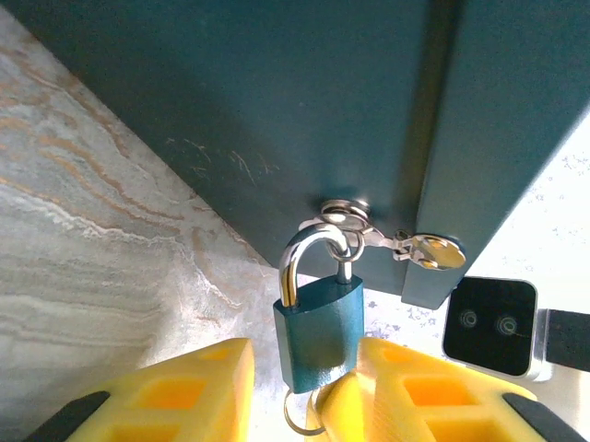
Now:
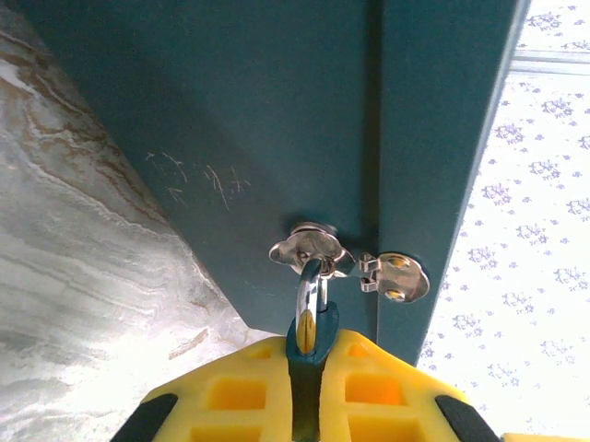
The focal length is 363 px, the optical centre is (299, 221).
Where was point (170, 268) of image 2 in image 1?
[167, 281]
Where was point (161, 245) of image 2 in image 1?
[153, 253]
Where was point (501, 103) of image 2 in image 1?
hidden
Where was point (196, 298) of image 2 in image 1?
[203, 312]
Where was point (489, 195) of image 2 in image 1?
hidden
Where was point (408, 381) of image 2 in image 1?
on the gripper
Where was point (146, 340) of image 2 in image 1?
hidden
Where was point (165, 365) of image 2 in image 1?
hidden
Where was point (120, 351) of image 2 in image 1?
hidden
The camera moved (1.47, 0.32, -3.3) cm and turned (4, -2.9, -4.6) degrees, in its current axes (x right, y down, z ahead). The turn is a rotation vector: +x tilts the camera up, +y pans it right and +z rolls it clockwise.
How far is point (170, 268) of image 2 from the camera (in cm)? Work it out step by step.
In image 1: (167, 281)
Lens distortion: small
Corrected for the turn = (167, 281) rotated by (-4, 2.9, 4.6) degrees = (181, 296)
Shift in y = 296 − 268 = 28 px
Pixels from centre = 296 − 221 = 75 px
Depth = (focal length × move down − pixels from centre × move ahead) ÷ shift = (363 × 0.32 − 75 × (-3.3)) ÷ 28 = (116.16 − (-247.5)) ÷ 28 = 363.66 ÷ 28 = 13.0 cm
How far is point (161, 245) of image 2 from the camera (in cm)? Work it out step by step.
In image 1: (153, 253)
Lens distortion: small
Corrected for the turn = (153, 253) rotated by (-4, 2.9, 4.6) degrees = (170, 267)
Shift in y = 267 − 245 = 22 px
Pixels from centre = 267 − 221 = 46 px
Depth = (focal length × move down − pixels from centre × move ahead) ÷ shift = (363 × 0.32 − 46 × (-3.3)) ÷ 22 = (116.16 − (-151.8)) ÷ 22 = 267.96 ÷ 22 = 12.2 cm
